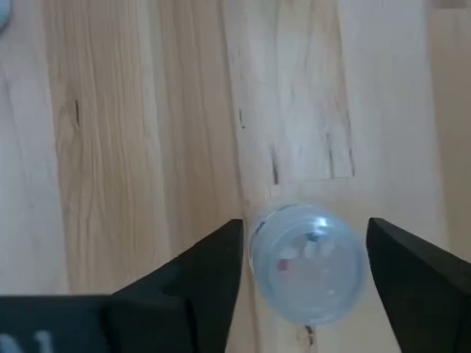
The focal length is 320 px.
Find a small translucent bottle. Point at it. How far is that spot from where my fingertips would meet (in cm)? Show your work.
Where the fingertips would meet: at (306, 232), depth ≈ 10.9 cm
Small translucent bottle: at (309, 262), depth ≈ 8.6 cm
Forward = object depth - fingertip depth = 8.6 - 10.9 = -2.3 cm
Right of the fingertips ≈ -0.1 cm
Down from the fingertips ≈ 0.4 cm
Distance = sqrt(forward^2 + right^2 + down^2) = sqrt((-2.3)^2 + (-0.1)^2 + 0.4^2) = 2.3 cm
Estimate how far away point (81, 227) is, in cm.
13.7
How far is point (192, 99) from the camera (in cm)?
14.3
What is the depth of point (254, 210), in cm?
14.5
